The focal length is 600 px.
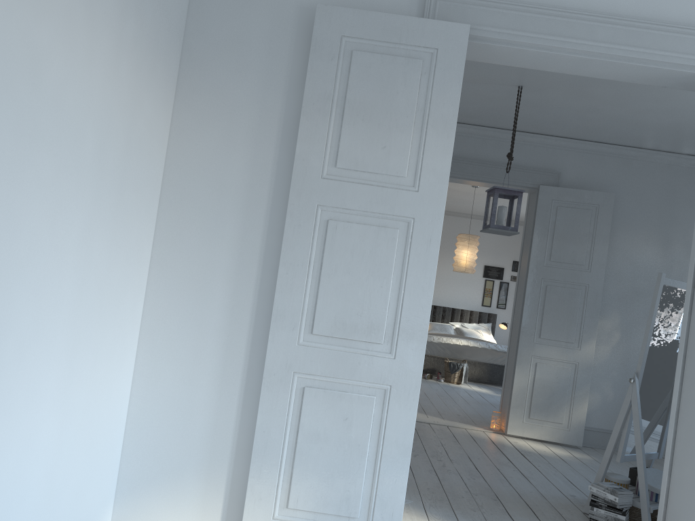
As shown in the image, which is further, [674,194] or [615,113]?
[674,194]

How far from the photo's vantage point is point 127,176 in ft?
7.39

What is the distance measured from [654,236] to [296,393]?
14.7ft

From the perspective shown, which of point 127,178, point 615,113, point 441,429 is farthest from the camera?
point 441,429

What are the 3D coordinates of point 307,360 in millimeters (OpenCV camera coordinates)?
(-168, 377, 2549)

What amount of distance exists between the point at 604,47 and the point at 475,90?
211 centimetres

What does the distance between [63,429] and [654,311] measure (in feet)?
10.2

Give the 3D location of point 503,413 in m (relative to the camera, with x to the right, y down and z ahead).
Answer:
(1.49, 1.35, 5.74)

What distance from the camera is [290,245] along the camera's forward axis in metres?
2.56

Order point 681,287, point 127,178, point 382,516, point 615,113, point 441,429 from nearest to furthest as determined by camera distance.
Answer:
point 127,178
point 382,516
point 681,287
point 615,113
point 441,429

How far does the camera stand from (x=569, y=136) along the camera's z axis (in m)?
5.52

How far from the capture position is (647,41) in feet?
8.63

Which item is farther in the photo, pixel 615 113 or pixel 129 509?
pixel 615 113

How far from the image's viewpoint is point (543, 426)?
5.50 m

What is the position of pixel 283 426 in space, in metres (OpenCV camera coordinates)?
(-0.27, 0.65, 2.54)

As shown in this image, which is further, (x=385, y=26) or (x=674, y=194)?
(x=674, y=194)

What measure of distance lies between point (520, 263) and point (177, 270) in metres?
4.10

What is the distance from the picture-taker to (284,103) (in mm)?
2652

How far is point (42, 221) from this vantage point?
66.6 inches

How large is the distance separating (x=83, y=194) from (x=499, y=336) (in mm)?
10109

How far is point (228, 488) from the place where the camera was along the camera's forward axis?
8.56ft

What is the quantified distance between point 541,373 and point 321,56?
13.0 feet

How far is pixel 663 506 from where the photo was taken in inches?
113
